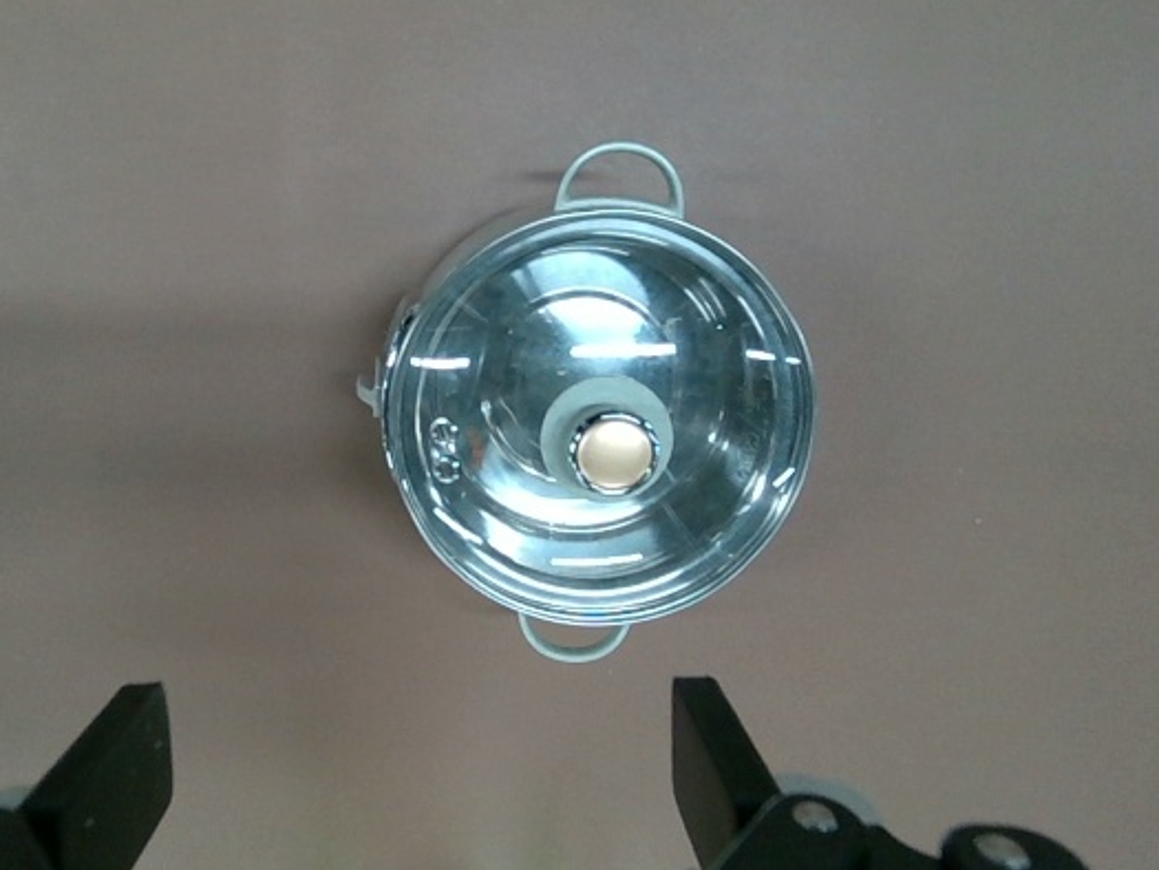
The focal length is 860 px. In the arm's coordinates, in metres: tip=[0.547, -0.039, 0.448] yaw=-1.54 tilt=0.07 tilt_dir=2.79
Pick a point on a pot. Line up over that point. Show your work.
Pot: pixel (594, 425)
Where the gripper would land: (470, 367)
Offset right in the image: about 0.066 m
Offset up in the image: about -0.012 m
Image right, in the arm's axes = (cos(yaw), sin(yaw)) = (cos(-1.54), sin(-1.54)) = (0.031, -1.000)
Image up, in the arm's axes = (-sin(yaw), cos(yaw)) = (1.000, 0.031)
Move = offset right * image right + offset up * image up = 0.066 * (0.031, -1.000) + (-0.012) * (1.000, 0.031) = (-0.010, -0.066) m
Goal = tip + move = (0.547, -0.039) + (-0.010, -0.066) = (0.537, -0.105) m
Length of the move = sqrt((-0.010)^2 + (-0.066)^2) = 0.067 m
Lined up already (within 0.02 m)? 0.067 >= 0.02, so no
